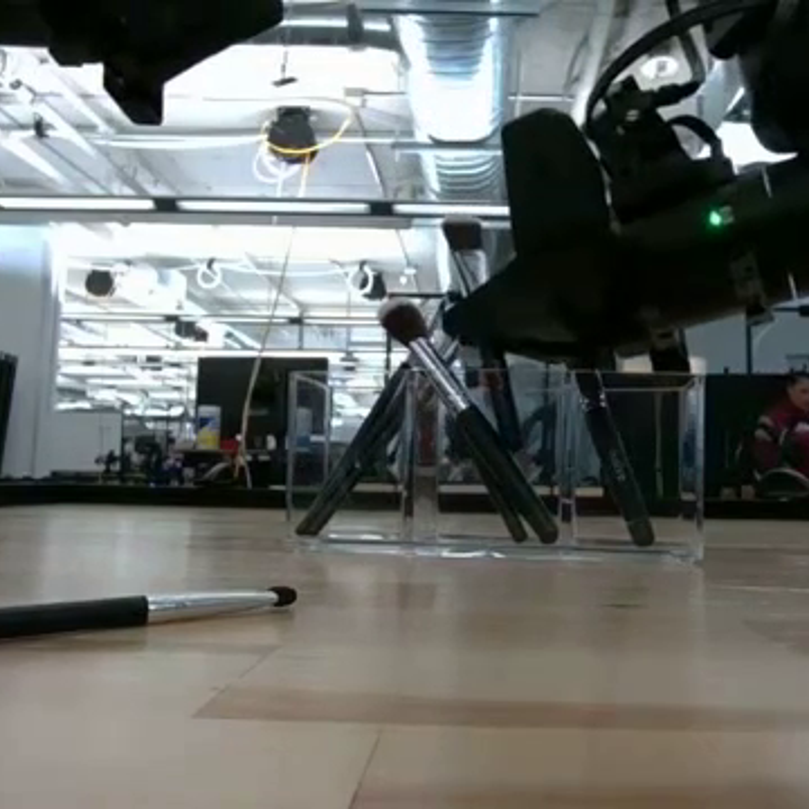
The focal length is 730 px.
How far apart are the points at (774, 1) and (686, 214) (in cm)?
8.4
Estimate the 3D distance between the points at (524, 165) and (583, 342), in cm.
11.1
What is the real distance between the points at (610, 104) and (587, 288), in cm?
9.4
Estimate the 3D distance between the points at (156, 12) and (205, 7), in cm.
2.4
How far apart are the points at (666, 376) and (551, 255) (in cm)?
14.8
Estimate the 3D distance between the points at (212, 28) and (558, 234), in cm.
22.6
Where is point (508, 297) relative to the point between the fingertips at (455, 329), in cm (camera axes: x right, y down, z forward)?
2.5, -1.1, -3.4
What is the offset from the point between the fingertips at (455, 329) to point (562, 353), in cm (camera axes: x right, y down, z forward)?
5.2, 1.4, -1.9
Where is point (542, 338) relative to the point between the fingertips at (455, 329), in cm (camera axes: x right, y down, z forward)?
4.0, 0.8, -4.2
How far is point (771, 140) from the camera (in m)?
0.314
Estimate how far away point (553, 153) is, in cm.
25.3
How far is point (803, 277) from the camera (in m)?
0.285
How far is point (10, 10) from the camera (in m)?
0.313
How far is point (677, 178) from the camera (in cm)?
30.2
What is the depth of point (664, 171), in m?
0.304
